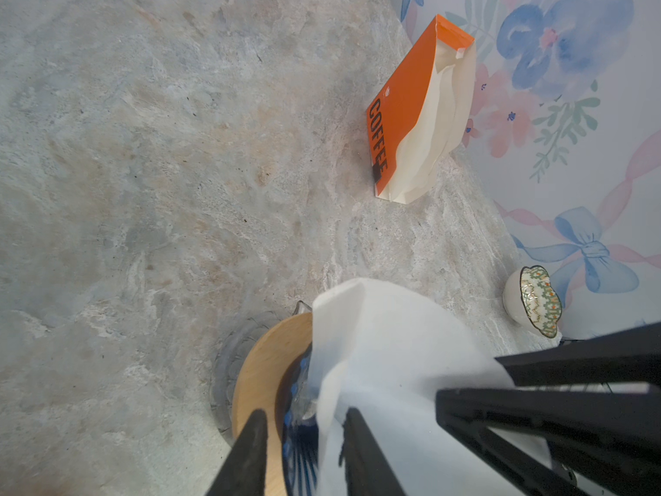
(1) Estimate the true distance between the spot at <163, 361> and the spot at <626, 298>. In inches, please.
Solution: 26.2
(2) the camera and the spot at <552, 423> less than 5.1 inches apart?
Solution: yes
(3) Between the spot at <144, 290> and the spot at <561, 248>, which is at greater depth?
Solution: spot at <561, 248>
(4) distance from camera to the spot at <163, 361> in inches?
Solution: 8.7
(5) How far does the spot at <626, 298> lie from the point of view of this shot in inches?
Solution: 19.9
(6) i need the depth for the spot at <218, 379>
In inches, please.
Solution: 9.4
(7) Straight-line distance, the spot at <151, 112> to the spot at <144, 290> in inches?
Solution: 6.2
